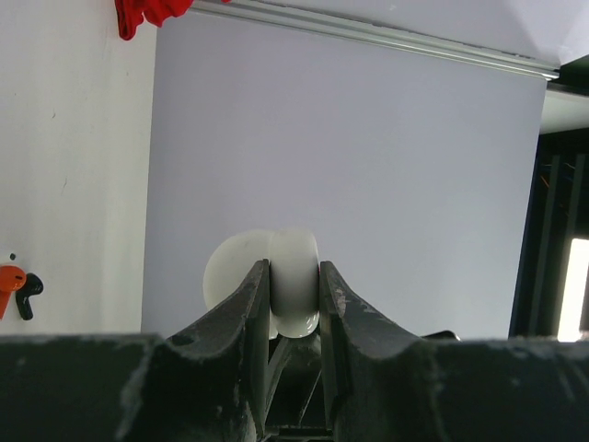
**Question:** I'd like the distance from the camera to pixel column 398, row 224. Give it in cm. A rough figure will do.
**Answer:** 83

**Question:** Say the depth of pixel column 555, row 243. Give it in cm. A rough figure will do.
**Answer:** 206

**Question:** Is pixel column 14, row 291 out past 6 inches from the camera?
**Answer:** yes

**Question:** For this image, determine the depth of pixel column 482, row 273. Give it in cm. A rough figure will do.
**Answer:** 90

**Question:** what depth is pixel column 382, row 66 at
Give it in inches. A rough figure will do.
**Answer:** 31

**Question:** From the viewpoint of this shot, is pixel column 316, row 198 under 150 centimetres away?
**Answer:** yes

